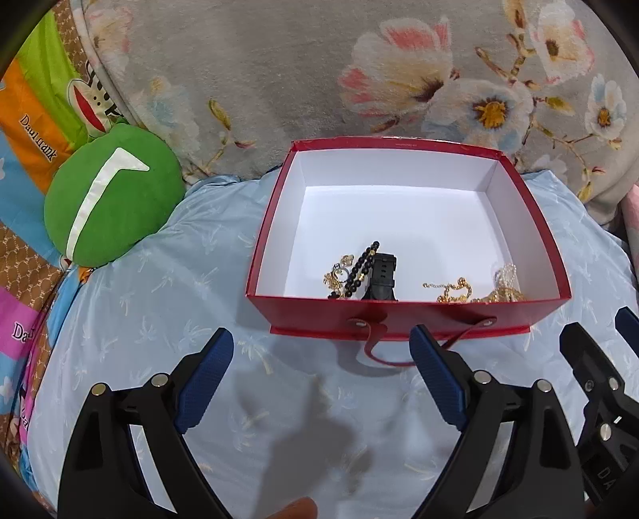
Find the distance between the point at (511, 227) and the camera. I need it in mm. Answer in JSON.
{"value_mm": 276}
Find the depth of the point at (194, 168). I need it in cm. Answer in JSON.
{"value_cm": 48.7}
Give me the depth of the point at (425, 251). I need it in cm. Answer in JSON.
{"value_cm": 30.2}
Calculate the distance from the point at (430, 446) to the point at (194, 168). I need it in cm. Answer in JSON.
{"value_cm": 63.8}
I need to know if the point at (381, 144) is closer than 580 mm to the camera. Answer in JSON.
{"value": true}
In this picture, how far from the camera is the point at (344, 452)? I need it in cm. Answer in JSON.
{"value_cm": 17.4}
